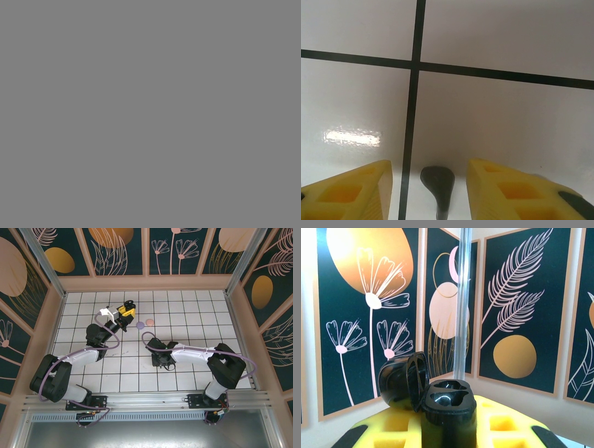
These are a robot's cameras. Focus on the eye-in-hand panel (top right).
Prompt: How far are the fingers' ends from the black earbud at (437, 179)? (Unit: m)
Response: ~0.013m

